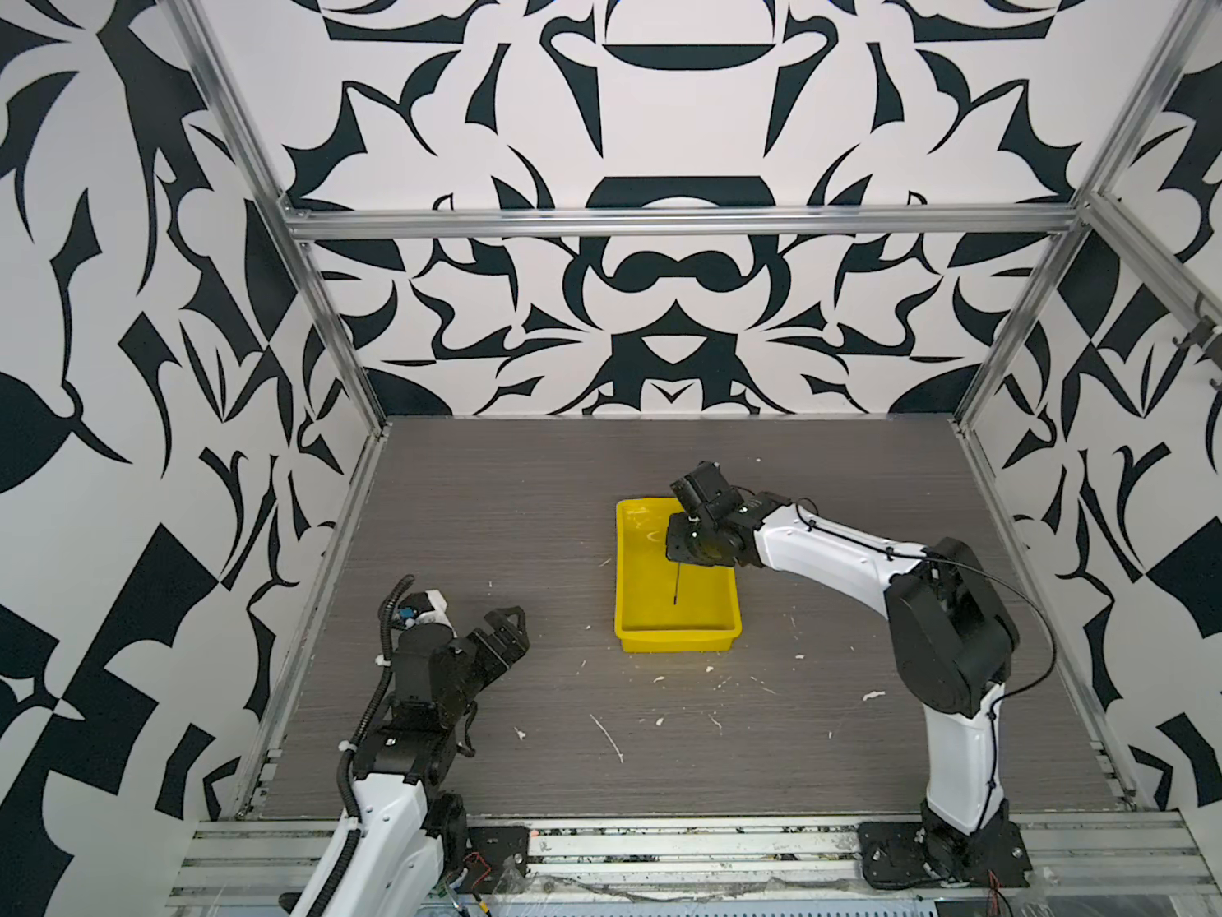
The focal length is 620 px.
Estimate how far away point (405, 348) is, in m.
1.155
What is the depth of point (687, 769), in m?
0.822
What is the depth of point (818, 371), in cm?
120.2
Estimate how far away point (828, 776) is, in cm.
81.9
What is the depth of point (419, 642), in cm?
65.0
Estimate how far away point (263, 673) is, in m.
0.925
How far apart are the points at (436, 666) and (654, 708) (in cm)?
34.9
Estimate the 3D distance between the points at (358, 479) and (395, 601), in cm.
67.6
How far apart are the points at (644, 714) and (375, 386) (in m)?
0.813
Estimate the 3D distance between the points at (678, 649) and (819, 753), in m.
0.235
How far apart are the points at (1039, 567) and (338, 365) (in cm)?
129.2
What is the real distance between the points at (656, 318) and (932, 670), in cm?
77.7
